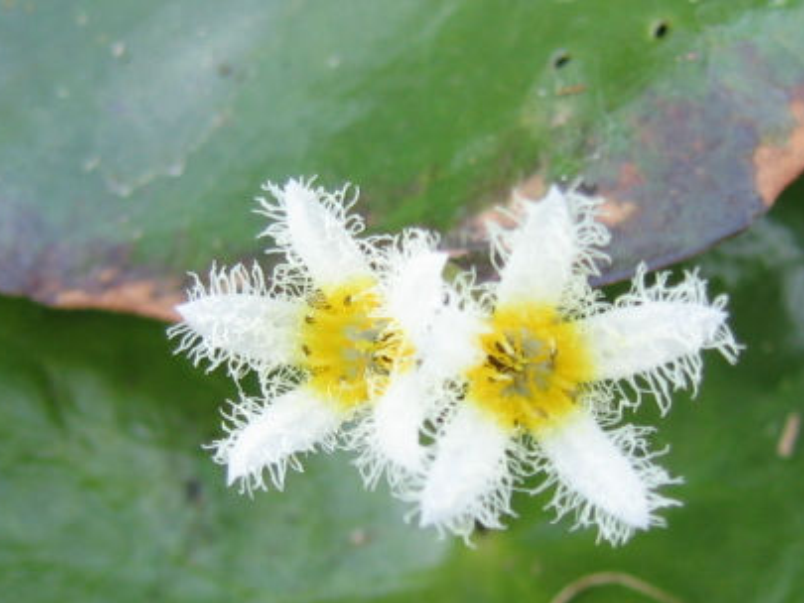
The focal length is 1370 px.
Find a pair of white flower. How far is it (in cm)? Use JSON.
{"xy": [453, 363], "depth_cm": 6.1}
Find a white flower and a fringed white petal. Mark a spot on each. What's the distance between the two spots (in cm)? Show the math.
White flower: at (560, 379), depth ≈ 6.8 cm
Fringed white petal: at (660, 336), depth ≈ 6.4 cm
Offset in the image plane ≈ 0.5 cm
Depth offset = 6.8 - 6.4 = 0.4 cm
Straight-line distance = sqrt(offset in the image plane^2 + depth offset^2) = sqrt(0.5^2 + 0.4^2) = 0.6 cm
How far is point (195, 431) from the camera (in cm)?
8.4
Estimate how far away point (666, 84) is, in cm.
6.8
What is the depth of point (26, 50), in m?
0.078
